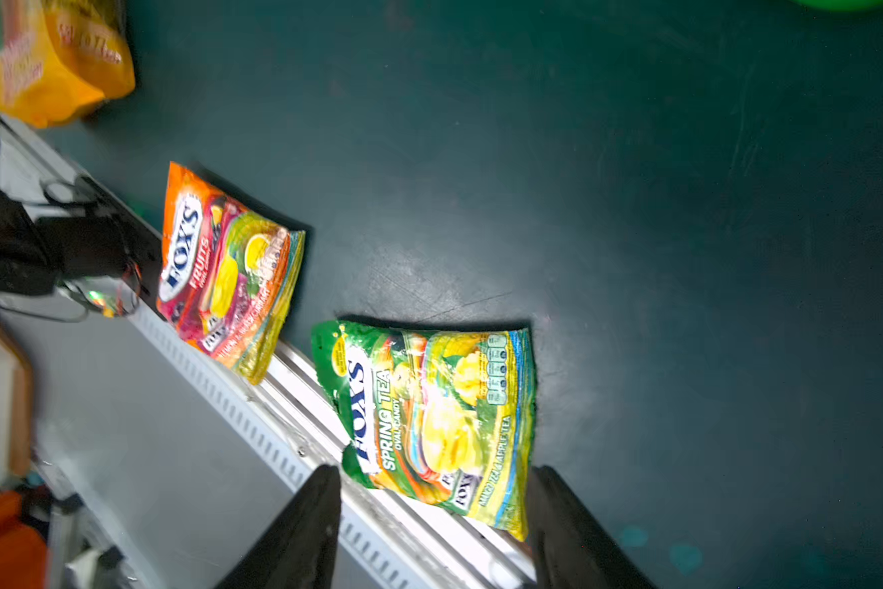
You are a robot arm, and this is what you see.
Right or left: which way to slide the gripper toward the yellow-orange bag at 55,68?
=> Left!
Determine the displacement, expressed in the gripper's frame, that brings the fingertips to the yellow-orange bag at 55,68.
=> 325 mm to the left; 121 mm up; 280 mm forward
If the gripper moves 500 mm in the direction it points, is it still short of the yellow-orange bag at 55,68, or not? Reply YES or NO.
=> NO
